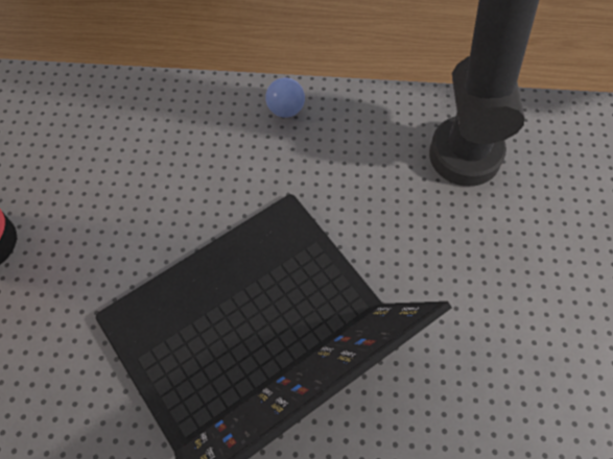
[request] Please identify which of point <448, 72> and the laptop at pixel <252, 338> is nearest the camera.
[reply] laptop at pixel <252, 338>
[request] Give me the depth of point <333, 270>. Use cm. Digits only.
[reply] 82.9
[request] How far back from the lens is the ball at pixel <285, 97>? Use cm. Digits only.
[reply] 90.6
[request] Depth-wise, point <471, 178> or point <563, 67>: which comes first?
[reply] point <471, 178>
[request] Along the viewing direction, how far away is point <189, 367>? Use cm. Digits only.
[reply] 77.4
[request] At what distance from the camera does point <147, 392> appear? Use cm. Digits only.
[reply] 76.2
